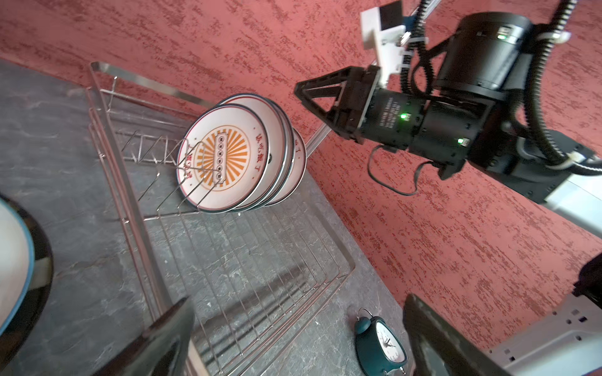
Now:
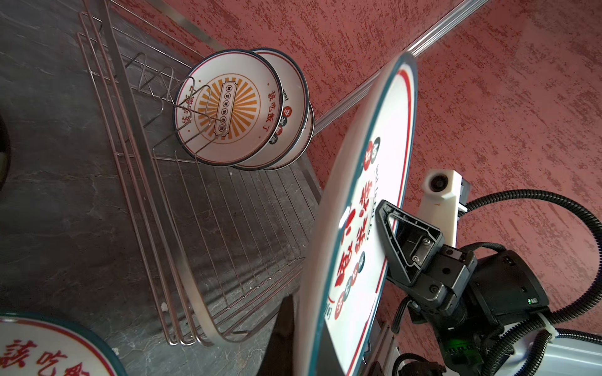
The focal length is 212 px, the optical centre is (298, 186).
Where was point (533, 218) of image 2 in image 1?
hidden
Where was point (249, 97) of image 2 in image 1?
[239, 143]
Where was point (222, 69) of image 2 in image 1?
[213, 124]
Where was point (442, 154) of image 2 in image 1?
hidden
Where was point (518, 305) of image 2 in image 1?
moved
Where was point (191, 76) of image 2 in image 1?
[188, 138]
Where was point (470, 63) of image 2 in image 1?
hidden
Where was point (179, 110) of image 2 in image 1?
[182, 171]
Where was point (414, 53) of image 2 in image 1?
hidden
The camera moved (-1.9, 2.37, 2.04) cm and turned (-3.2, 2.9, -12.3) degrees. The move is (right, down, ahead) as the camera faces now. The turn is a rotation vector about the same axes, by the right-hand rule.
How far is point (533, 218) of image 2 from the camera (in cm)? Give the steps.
In image 1: hidden, so can't triangulate
Depth by eye ≈ 56.1 cm
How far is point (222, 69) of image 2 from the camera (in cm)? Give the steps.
In image 1: (213, 124)
Lens distortion: small, but non-square pixels can throw off triangulation
Depth by eye ≈ 34.6 cm
